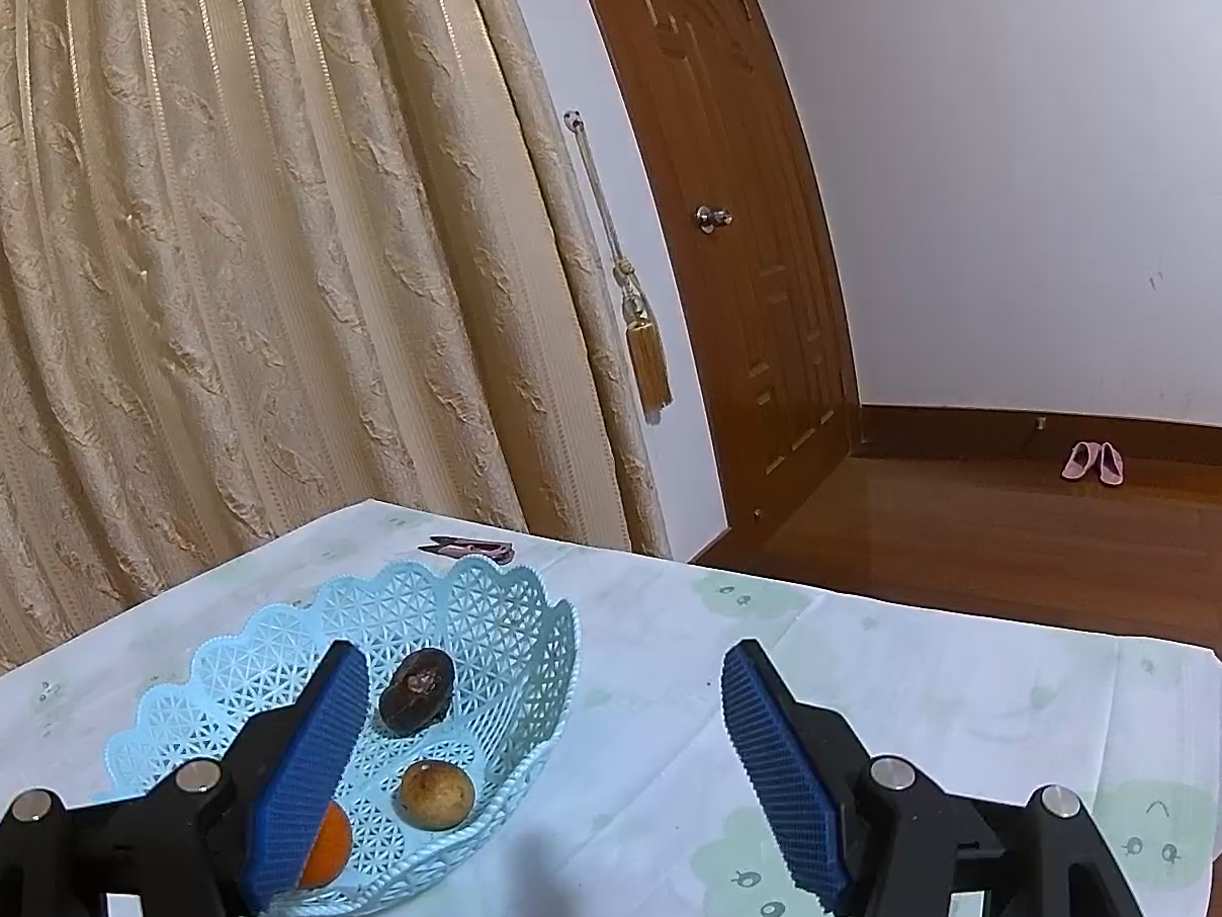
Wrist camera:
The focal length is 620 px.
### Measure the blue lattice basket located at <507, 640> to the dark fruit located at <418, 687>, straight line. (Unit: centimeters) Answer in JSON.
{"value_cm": 4.5}

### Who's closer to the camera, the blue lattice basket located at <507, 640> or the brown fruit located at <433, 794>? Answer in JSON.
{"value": "brown fruit"}

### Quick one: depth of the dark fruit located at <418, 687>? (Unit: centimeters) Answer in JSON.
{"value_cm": 25.8}

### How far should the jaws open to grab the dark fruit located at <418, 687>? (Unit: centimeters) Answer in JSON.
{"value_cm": 2.9}

